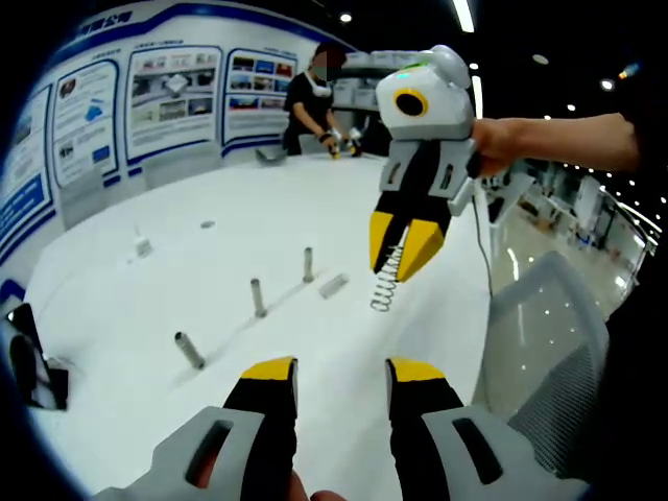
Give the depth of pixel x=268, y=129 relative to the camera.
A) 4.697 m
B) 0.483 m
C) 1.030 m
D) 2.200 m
D)

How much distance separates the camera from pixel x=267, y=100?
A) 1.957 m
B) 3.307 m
A)

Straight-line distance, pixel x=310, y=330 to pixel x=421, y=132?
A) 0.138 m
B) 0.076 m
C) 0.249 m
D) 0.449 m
C)

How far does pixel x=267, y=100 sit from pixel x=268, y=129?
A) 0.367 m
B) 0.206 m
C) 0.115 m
A)

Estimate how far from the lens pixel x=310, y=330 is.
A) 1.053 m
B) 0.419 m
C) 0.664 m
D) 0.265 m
D)

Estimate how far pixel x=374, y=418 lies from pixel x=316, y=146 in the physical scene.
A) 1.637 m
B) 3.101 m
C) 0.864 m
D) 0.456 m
A)

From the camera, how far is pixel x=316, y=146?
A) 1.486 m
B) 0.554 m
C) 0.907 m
A)

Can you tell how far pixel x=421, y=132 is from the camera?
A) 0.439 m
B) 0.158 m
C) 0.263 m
B)

